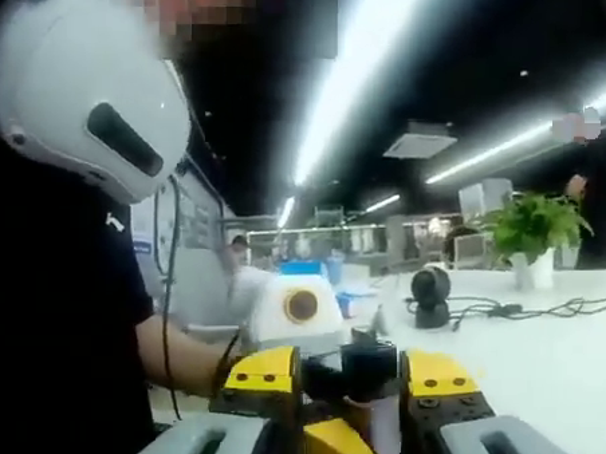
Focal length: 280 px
depth check: the potted plant near [530, 236] beyond the black cap near [366, 370]?
1) Yes
2) No
1
Between the potted plant near [530, 236] and the black cap near [366, 370], what's the distance?
1) 1.72 m
2) 3.71 m
3) 8.00 m
4) 0.80 m
4
How far is pixel [372, 244] away from pixel [369, 48]?
1) 3.93 m
2) 1.91 m
3) 8.08 m
1
If you measured from the camera, would pixel [372, 244] or pixel [422, 164] be closer?
1) pixel [372, 244]
2) pixel [422, 164]
2
